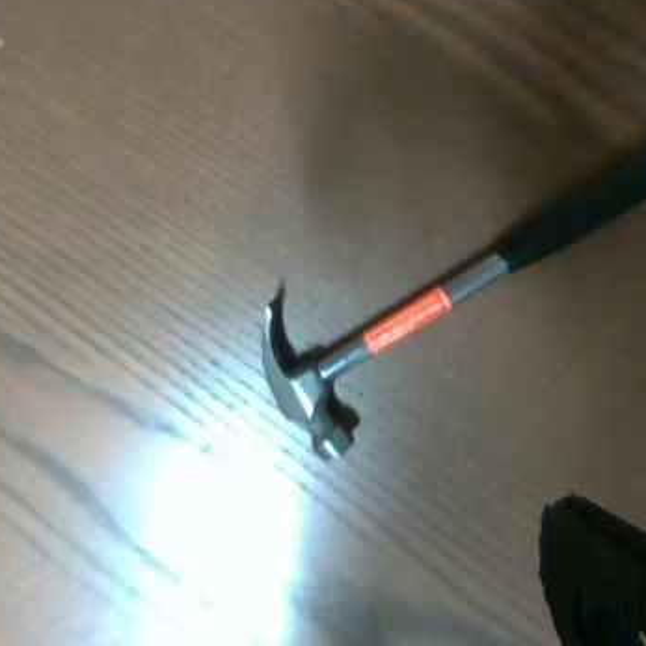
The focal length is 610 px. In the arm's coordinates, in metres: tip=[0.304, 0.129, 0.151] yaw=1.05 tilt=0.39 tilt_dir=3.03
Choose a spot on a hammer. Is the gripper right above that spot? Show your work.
Hammer: at (300, 375)
Going straight down, the gripper lands at: (306, 358)
Error right in the image ≈ -0.002 m
Error up in the image ≈ -0.005 m
Image right, in the arm's axes = (cos(yaw), sin(yaw)) = (cos(1.05), sin(1.05)) = (0.498, 0.867)
Image up, in the arm's axes = (-sin(yaw), cos(yaw)) = (-0.867, 0.498)
Move = error right * image right + error up * image up = -0.002 * (0.498, 0.867) + (-0.005) * (-0.867, 0.498) = (0.003, -0.004) m
New position = tip + move = (0.304, 0.129) + (0.003, -0.004) = (0.307, 0.125) m
Length of the move = sqrt(0.003^2 + (-0.004)^2) = 0.005 m
Lined up (within 0.02 m)? 0.005 < 0.02, so yes
